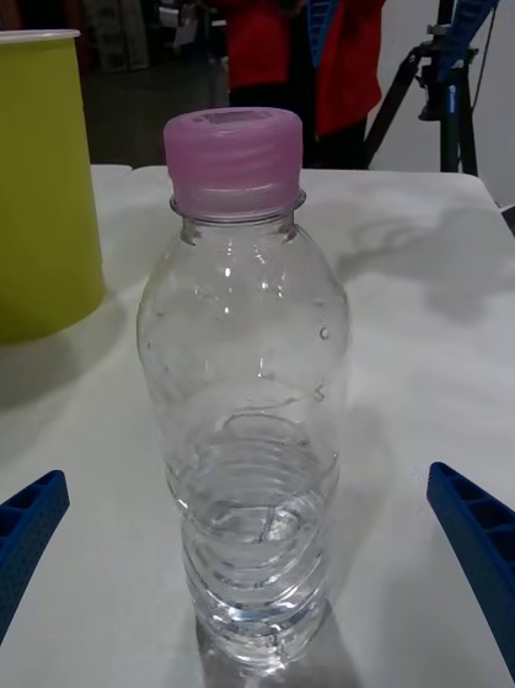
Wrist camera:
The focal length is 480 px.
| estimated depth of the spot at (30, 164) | 354 mm |
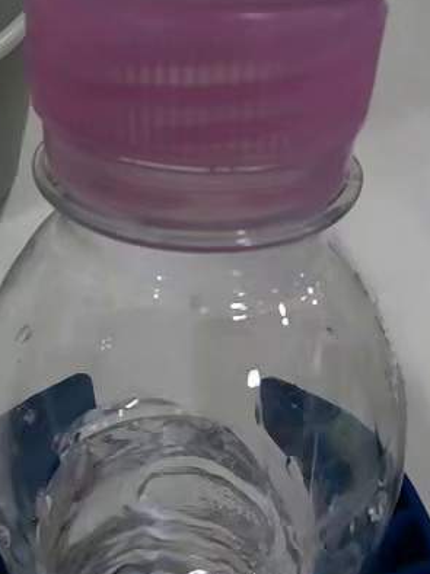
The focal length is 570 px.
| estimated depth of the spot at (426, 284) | 477 mm |
